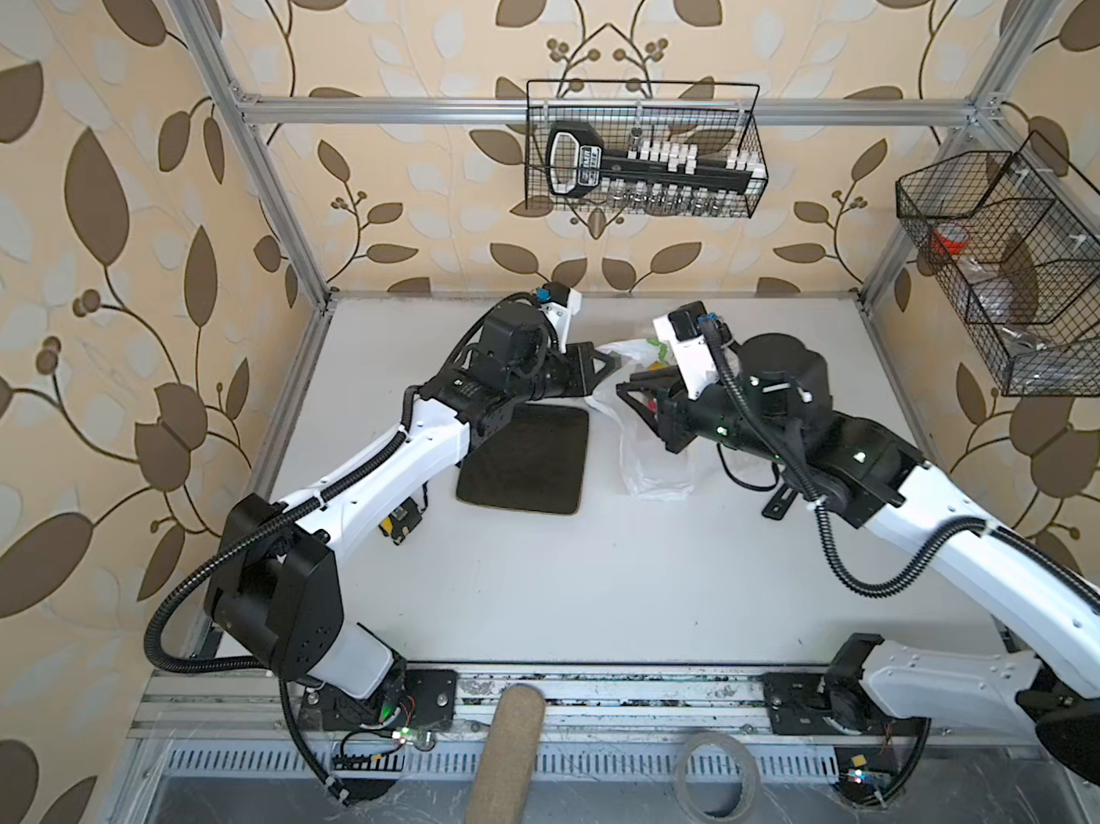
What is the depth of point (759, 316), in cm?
124.6
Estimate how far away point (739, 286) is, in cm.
124.5
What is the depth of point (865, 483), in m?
0.46
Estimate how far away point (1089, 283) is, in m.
0.71
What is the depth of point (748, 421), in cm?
45.3
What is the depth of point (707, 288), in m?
1.25
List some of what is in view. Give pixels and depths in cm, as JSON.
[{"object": "red item in basket", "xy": [949, 238], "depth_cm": 89.5}, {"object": "side wire basket", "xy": [1064, 298], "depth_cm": 73.8}]
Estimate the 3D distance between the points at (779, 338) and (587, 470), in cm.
52.6
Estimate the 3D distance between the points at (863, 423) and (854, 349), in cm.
73.8
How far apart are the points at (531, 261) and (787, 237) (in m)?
0.51
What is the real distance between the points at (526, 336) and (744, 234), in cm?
69.6
